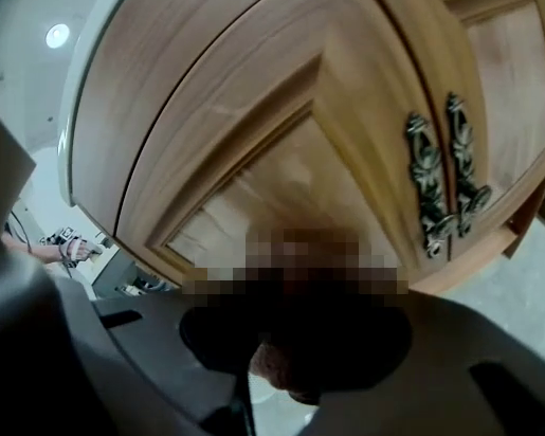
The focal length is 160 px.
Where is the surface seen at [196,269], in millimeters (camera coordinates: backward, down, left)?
(-162, 54, 79)

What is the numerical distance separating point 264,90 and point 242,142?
1.05 inches

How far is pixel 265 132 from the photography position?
0.232 feet

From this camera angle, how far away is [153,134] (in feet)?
0.24

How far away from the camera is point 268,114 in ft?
0.21

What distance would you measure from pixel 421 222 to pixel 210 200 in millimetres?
160

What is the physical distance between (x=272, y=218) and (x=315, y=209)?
3.0 cm

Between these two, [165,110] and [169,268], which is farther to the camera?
[169,268]

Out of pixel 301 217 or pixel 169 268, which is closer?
pixel 301 217

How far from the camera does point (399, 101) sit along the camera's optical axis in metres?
0.05

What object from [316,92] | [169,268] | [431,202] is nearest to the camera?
[316,92]

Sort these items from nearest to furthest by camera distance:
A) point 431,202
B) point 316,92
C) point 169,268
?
point 316,92, point 431,202, point 169,268

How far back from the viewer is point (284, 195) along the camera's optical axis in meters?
0.10

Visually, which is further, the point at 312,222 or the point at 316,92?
the point at 312,222

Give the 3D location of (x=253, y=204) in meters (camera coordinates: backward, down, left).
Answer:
(-0.102, -0.008, 0.012)

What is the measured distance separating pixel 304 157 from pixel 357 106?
0.04 meters

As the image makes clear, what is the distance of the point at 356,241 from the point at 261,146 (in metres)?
0.10

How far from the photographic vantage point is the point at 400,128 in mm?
58

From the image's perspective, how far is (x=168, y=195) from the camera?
0.10 metres

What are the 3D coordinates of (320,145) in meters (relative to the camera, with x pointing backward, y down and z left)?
(-0.072, -0.036, -0.023)

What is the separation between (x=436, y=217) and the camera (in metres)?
0.09

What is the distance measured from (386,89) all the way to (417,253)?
0.16m

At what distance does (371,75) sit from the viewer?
4.5 centimetres
